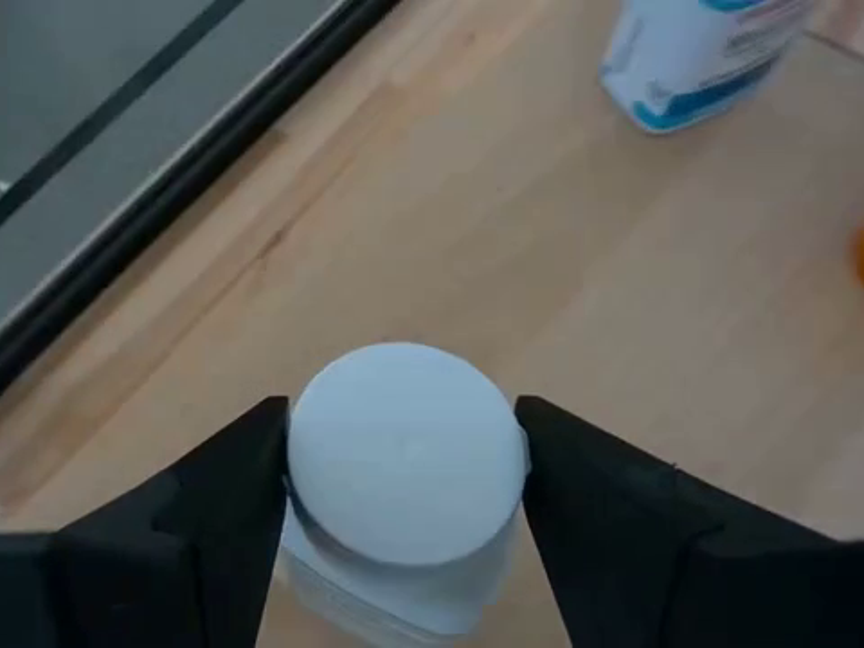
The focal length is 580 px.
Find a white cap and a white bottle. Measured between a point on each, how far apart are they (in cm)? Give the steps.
White cap: pixel (407, 441), depth: about 9.0 cm
White bottle: pixel (695, 47), depth: about 16.3 cm
Offset in the image plane: about 13.1 cm
Depth offset = 16.3 - 9.0 = 7.3 cm
Distance = sqrt(offset in the image plane^2 + depth offset^2) = sqrt(13.1^2 + 7.3^2) = 15.0 cm
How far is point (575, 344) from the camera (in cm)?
17.8
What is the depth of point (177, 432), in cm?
33.8
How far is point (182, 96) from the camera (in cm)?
150.2
